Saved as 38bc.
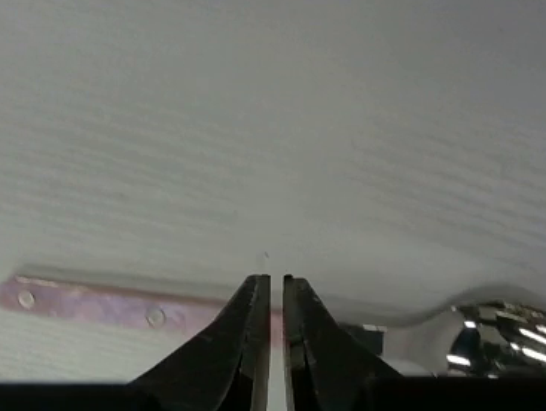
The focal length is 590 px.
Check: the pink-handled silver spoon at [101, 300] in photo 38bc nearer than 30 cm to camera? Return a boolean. True
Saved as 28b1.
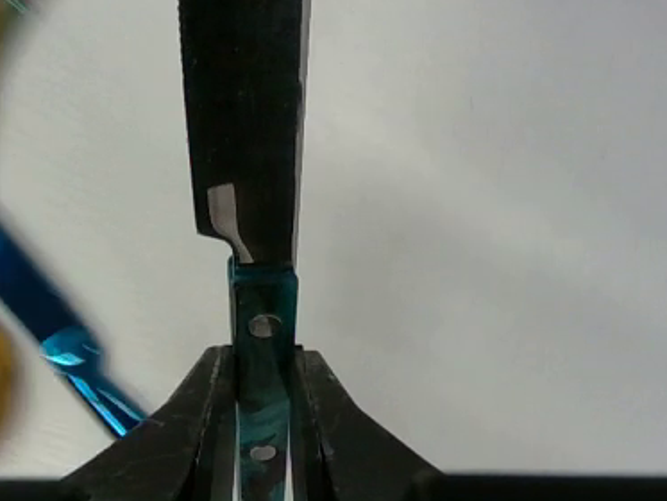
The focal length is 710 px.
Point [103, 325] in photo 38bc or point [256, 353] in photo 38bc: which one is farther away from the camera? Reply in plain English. Point [103, 325] in photo 38bc, by depth.
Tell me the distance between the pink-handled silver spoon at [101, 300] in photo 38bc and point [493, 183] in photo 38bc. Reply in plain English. 13.9 cm
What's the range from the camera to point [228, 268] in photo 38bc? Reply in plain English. Roughly 20.3 cm.
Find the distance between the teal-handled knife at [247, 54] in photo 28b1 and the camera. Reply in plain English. Somewhere near 9.5 cm.
